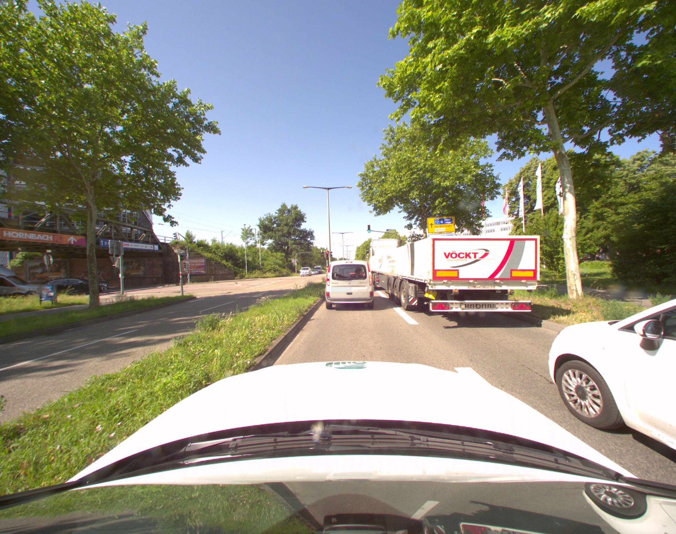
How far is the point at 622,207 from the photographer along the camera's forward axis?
60.9 feet

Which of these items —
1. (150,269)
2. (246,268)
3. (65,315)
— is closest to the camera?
(65,315)

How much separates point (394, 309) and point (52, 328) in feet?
36.2

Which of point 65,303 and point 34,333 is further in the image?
point 65,303

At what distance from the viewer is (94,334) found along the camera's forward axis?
7.15 meters

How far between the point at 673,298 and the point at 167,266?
4952cm

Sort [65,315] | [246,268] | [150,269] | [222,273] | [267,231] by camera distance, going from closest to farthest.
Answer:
[65,315]
[150,269]
[222,273]
[246,268]
[267,231]

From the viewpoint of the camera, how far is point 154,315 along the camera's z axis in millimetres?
10152

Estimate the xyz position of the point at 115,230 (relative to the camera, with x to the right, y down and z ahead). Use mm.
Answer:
(-29788, -4524, 33135)

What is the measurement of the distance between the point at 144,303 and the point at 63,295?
1114 cm

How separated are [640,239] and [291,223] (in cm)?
6845

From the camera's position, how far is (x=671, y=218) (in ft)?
33.9

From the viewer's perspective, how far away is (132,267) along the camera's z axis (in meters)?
38.2

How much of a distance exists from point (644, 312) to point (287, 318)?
19.2 ft

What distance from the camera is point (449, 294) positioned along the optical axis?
29.2 ft

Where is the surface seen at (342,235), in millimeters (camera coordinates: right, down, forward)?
(-120, -7540, 63517)

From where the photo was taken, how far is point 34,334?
7.43 metres

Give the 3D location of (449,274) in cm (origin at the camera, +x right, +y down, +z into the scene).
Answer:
(248, 22, 588)

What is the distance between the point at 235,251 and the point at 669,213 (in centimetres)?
5561

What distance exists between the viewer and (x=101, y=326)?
8556mm

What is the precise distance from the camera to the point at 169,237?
1669 inches

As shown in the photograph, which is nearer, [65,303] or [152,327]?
[152,327]

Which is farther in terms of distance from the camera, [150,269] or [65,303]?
[150,269]
